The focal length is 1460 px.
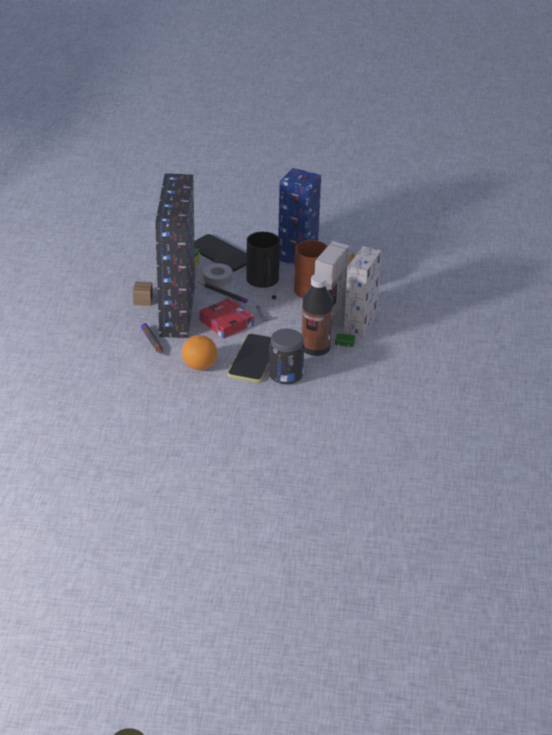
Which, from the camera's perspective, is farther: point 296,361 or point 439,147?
point 439,147

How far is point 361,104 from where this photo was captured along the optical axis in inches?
153.54

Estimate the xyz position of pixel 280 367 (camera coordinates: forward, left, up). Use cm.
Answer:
(288.6, -0.9, 0.1)

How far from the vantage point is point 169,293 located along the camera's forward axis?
9.741ft

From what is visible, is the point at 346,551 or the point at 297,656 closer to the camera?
the point at 297,656

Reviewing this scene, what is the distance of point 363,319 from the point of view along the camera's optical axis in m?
3.022

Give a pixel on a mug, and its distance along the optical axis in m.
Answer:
(262, 259), 3.147 m

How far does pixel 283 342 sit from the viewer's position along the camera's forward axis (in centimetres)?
287.0

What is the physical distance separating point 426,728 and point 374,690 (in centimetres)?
10.5

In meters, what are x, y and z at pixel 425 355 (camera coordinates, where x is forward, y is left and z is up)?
(3.005, -0.307, 0.024)

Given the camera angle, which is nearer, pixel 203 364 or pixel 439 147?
pixel 203 364

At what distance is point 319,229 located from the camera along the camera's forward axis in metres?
3.390

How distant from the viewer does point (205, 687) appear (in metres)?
2.293

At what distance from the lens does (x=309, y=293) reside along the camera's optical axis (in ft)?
9.608

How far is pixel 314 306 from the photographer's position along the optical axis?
292.4 centimetres

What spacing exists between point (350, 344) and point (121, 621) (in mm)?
872

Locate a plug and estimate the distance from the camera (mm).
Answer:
[344, 340], 3016 mm

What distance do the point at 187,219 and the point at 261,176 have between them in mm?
700

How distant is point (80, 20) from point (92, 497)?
82.38 inches
